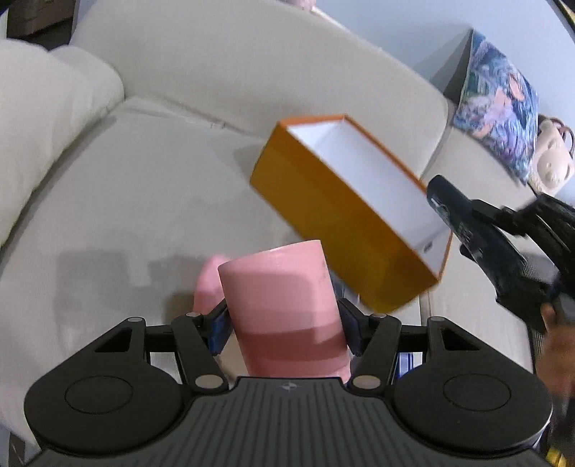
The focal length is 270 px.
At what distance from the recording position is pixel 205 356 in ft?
0.231

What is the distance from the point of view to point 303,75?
473mm

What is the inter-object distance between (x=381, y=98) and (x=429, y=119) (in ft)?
0.435

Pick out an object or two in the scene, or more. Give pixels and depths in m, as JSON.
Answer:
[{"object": "flowery cushion", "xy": [500, 108], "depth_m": 0.454}, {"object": "cream sofa", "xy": [144, 180], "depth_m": 0.349}, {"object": "orange box", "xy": [345, 219], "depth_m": 0.338}, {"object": "pink cup", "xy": [284, 309], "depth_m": 0.108}]

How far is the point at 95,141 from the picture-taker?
0.349 metres

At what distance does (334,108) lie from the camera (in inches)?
19.92

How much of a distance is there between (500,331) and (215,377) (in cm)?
75.6

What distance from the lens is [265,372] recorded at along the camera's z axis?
0.364ft

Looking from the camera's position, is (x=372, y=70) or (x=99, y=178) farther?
(x=372, y=70)

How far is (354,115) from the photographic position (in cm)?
51.1

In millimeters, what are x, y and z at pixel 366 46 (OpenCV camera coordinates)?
(167, -417, 453)

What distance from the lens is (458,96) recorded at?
595 millimetres

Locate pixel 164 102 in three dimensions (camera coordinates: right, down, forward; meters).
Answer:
(-0.282, -0.299, 0.487)

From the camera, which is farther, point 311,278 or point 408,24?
point 408,24

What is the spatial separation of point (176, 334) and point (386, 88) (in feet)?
1.953

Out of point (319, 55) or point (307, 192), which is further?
point (319, 55)

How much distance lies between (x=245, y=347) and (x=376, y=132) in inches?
21.25

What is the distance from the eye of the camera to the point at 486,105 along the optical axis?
467mm
